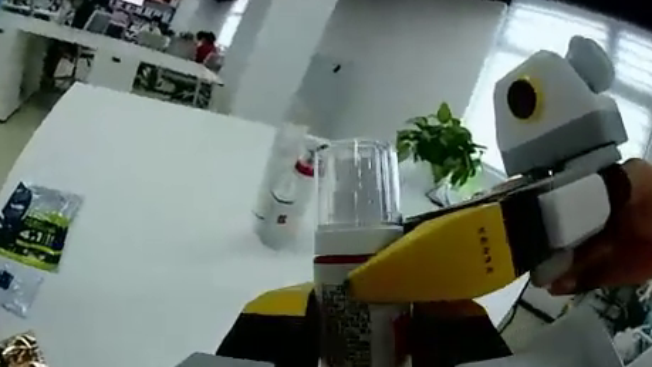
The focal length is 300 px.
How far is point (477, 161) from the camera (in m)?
1.282
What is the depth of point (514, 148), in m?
0.165
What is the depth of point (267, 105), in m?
2.927
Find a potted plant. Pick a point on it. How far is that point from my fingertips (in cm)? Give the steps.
Where the fingertips would meet: at (354, 264), depth ≈ 12.4 cm
Potted plant: at (439, 142), depth ≈ 115.4 cm
Forward = object depth - fingertip depth = 115.4 - 12.4 = 103.0 cm
Right of the fingertips ≈ 31.3 cm
Down from the fingertips ≈ -7.2 cm
Distance = sqrt(forward^2 + right^2 + down^2) = sqrt(103.0^2 + 31.3^2 + (-7.2)^2) = 107.9 cm
